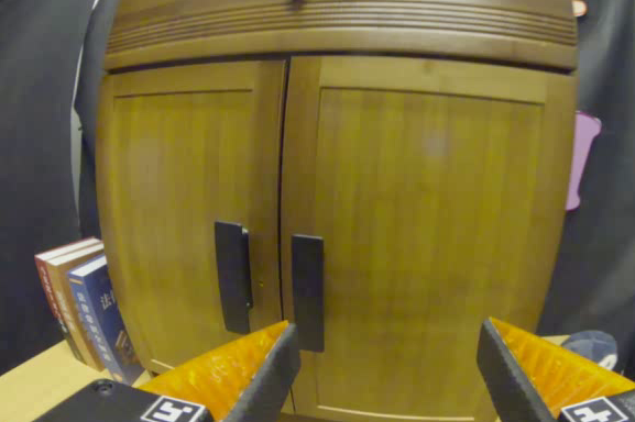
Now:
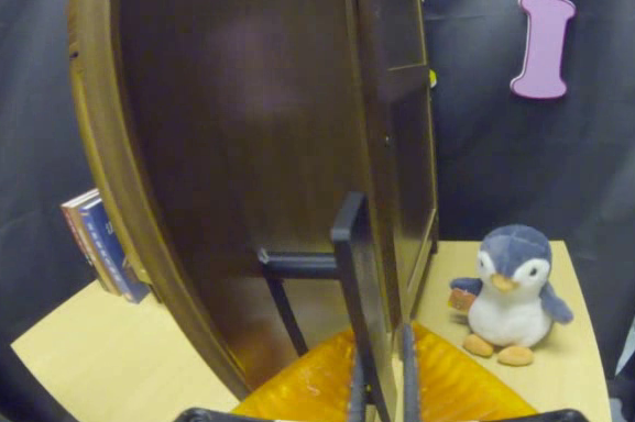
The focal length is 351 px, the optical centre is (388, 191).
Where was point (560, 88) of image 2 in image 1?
[576, 201]
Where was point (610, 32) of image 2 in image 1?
[620, 149]
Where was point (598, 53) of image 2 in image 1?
[607, 169]
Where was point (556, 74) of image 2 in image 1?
[575, 189]
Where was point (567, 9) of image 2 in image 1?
[595, 127]
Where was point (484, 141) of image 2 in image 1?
hidden
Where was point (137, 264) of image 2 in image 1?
[142, 353]
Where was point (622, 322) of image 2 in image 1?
hidden
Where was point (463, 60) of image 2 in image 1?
hidden
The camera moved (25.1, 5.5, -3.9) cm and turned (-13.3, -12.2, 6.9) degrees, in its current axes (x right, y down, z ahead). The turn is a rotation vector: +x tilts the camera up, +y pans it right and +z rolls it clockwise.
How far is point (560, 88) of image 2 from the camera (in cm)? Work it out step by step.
In image 1: (576, 201)
Lens distortion: too large to triangulate
Depth ≈ 76.6 cm
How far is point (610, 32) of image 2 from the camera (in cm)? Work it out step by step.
In image 1: (620, 149)
Lens distortion: too large to triangulate
Depth ≈ 67.0 cm
